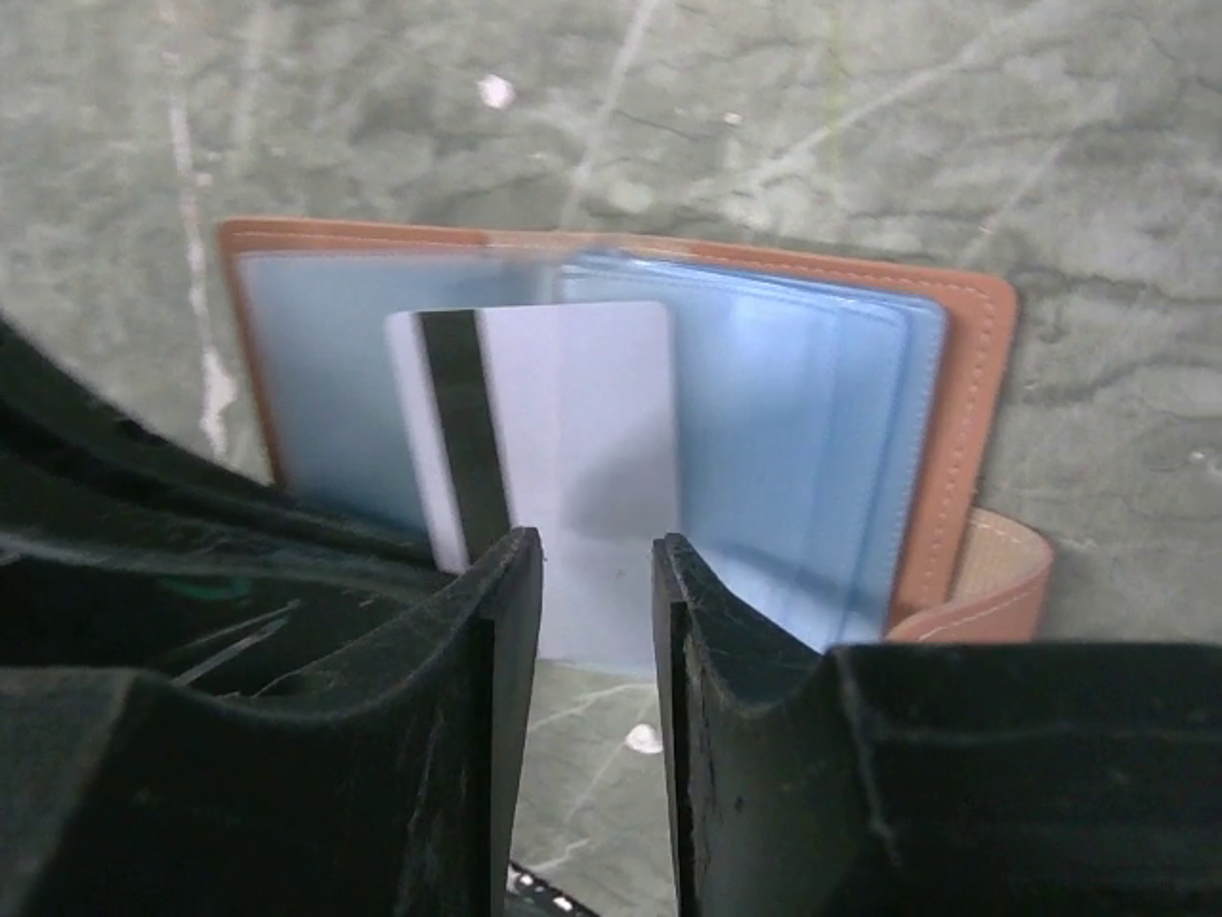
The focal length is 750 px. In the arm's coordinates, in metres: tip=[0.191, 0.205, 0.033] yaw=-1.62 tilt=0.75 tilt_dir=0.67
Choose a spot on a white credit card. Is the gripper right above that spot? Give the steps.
White credit card: at (571, 421)
Going straight down, the gripper lands at: (642, 515)
Error right in the image ~ -0.015 m
Error up in the image ~ 0.019 m
Image right, in the arm's axes = (cos(yaw), sin(yaw)) = (cos(-1.62), sin(-1.62)) = (-0.049, -0.999)
Image up, in the arm's axes = (-sin(yaw), cos(yaw)) = (0.999, -0.049)
Move = error right * image right + error up * image up = -0.015 * (-0.049, -0.999) + 0.019 * (0.999, -0.049) = (0.020, 0.014) m
Goal = tip + move = (0.191, 0.205) + (0.020, 0.014) = (0.211, 0.219) m
Distance to move = sqrt(0.020**2 + 0.014**2) = 0.024 m
Lined up (within 0.02 m)? 0.024 >= 0.02, so no
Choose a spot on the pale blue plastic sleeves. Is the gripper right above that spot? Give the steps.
Pale blue plastic sleeves: at (821, 421)
Going straight down, the gripper lands at: (642, 515)
Error right in the image ~ 0.034 m
Error up in the image ~ 0.025 m
Image right, in the arm's axes = (cos(yaw), sin(yaw)) = (cos(-1.62), sin(-1.62)) = (-0.049, -0.999)
Image up, in the arm's axes = (-sin(yaw), cos(yaw)) = (0.999, -0.049)
Move = error right * image right + error up * image up = 0.034 * (-0.049, -0.999) + 0.025 * (0.999, -0.049) = (0.023, -0.035) m
Goal = tip + move = (0.191, 0.205) + (0.023, -0.035) = (0.214, 0.170) m
Distance to move = sqrt(0.023**2 + (-0.035)**2) = 0.042 m
Lined up (within 0.02 m)? 0.042 >= 0.02, so no
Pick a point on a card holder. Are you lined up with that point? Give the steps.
Card holder: at (967, 383)
Going straight down, the gripper lands at: (642, 515)
Error right in the image ~ 0.057 m
Error up in the image ~ 0.034 m
Image right, in the arm's axes = (cos(yaw), sin(yaw)) = (cos(-1.62), sin(-1.62)) = (-0.049, -0.999)
Image up, in the arm's axes = (-sin(yaw), cos(yaw)) = (0.999, -0.049)
Move = error right * image right + error up * image up = 0.057 * (-0.049, -0.999) + 0.034 * (0.999, -0.049) = (0.031, -0.059) m
Goal = tip + move = (0.191, 0.205) + (0.031, -0.059) = (0.222, 0.146) m
Distance to move = sqrt(0.031**2 + (-0.059)**2) = 0.067 m
Lined up (within 0.02 m)? 0.067 >= 0.02, so no
